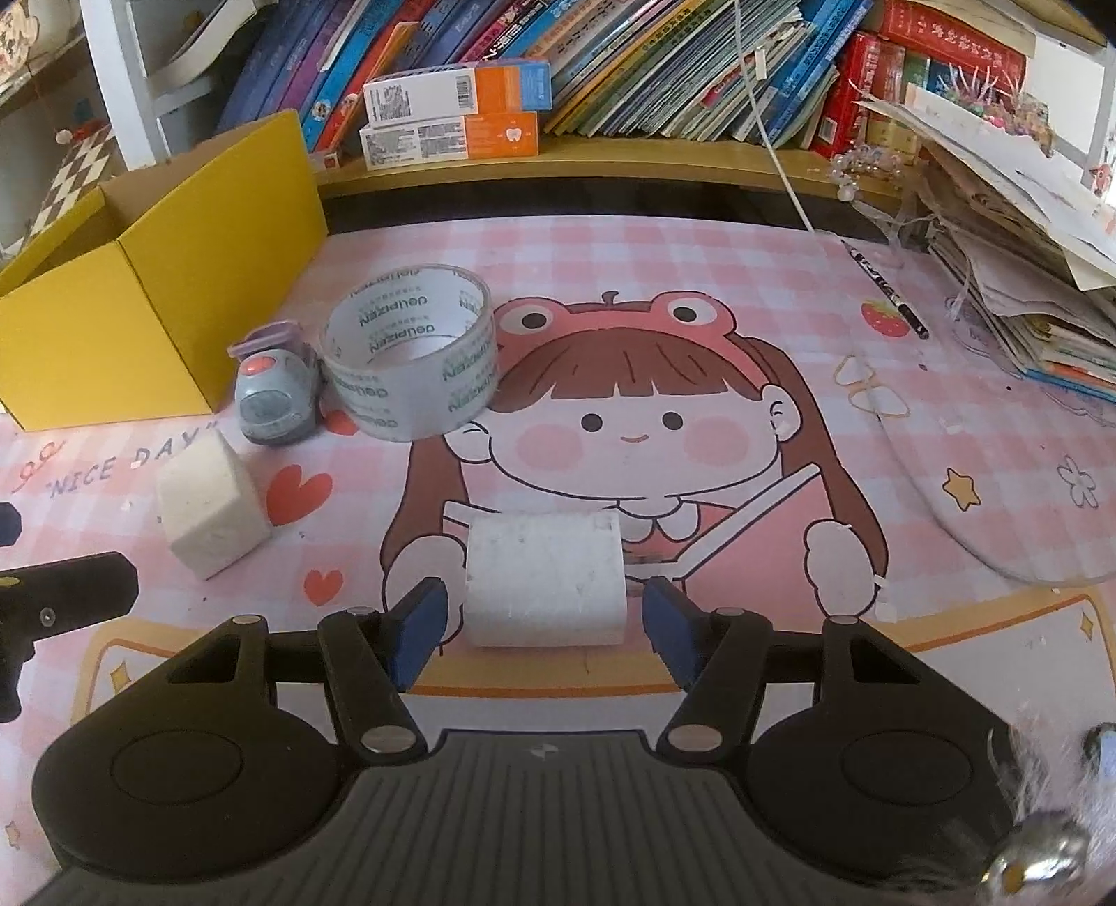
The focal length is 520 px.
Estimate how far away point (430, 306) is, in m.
0.265
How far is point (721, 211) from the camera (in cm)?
49.8
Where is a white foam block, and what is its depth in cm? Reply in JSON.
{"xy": [545, 578], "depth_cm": 15.8}
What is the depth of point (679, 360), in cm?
25.8
